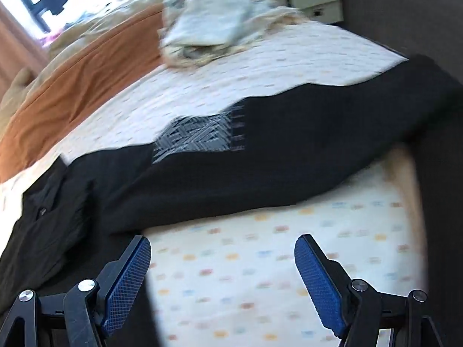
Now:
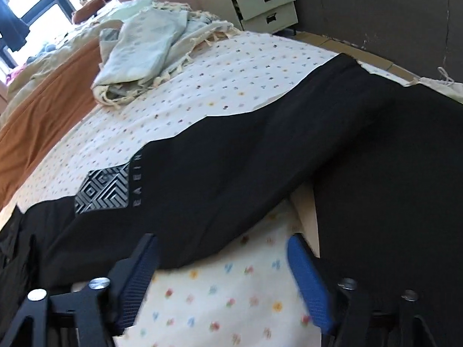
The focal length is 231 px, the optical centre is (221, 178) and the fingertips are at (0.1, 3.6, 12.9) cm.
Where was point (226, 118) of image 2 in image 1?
[325, 87]
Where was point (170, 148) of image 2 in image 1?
[272, 103]
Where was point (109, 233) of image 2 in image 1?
[207, 174]
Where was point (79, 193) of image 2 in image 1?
[160, 137]
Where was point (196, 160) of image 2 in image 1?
[303, 115]
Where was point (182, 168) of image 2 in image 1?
[289, 120]
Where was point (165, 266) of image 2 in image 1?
[274, 204]
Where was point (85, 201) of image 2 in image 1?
[169, 145]
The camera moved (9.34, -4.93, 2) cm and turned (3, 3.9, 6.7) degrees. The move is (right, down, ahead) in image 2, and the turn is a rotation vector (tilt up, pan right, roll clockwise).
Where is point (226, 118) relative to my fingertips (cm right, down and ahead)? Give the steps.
In image 1: (325, 87)
Lens distortion: too large to triangulate
Depth ≈ 24.5 cm
Right of the camera ≈ 0.6 cm
Down from the camera ≈ -6.5 cm
From the fingertips = (right, down, depth) − fingertips = (0.6, -6.5, 24.5) − (0.1, 3.6, 12.9) = (0.5, -10.1, 11.6) cm
Between the fingers? no
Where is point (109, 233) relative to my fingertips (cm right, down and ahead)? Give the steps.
In image 1: (207, 174)
Lens distortion: too large to triangulate
Depth ≈ 22.8 cm
Right of the camera ≈ -12.4 cm
Down from the camera ≈ 6.1 cm
From the fingertips = (right, down, depth) − fingertips = (-12.4, 6.1, 22.8) − (0.1, 3.6, 12.9) = (-12.5, 2.5, 9.9) cm
Between the fingers? no
